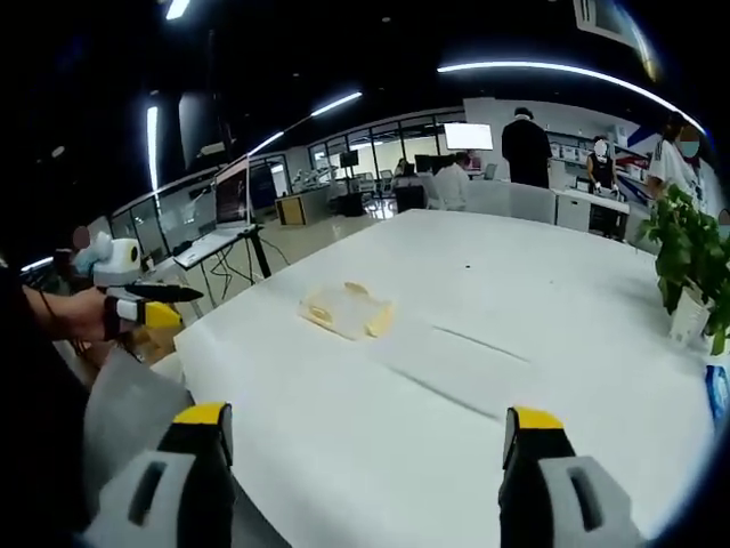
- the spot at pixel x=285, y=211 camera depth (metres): 5.1
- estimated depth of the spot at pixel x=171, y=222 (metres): 4.4
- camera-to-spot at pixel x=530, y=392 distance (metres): 0.2
